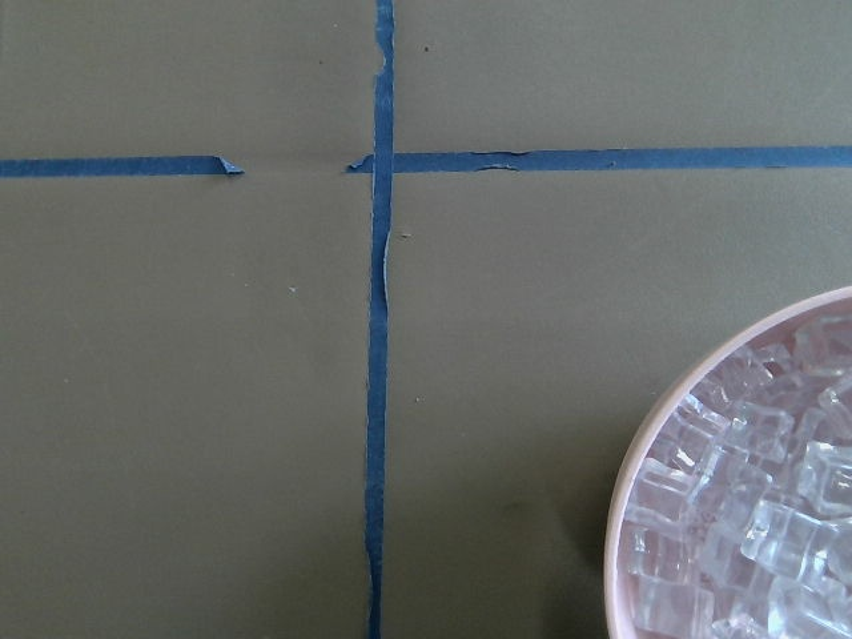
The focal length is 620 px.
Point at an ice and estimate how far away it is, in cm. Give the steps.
Position in the image: (670, 609)
Opposite edges: (634, 601), (711, 616)
Size in pixels = √((711 - 634)² + (616 - 601)²) = 78 px
True size ≈ 3.1 cm
Depth = focal length · true size / size in pixels = 620 · 3.1 / 78 = 24.6 cm
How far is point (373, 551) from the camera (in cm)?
31.2
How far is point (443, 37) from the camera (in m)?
0.315
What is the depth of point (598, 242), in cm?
30.5
